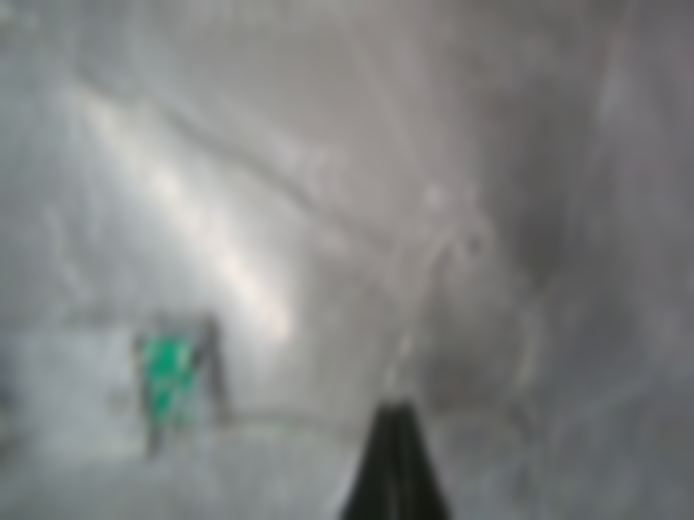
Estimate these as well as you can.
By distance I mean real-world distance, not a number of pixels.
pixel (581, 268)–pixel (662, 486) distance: 13 centimeters.
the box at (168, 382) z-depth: 12 centimeters.
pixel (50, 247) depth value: 12 centimeters.
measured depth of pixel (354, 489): 7 centimeters.
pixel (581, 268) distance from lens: 12 centimeters.
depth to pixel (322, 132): 11 centimeters.
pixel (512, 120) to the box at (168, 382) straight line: 16 centimeters.
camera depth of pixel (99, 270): 12 centimeters.
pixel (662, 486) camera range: 14 centimeters.
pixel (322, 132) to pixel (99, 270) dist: 9 centimeters.
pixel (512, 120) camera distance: 11 centimeters.
